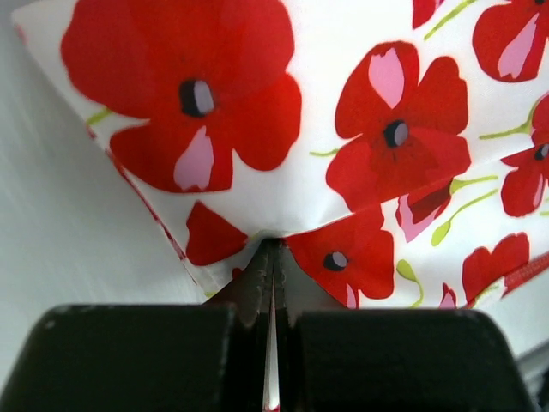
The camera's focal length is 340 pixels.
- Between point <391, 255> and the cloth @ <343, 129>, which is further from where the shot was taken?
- point <391, 255>
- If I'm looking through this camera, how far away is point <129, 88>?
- 100 mm
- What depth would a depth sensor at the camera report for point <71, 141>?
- 108 mm
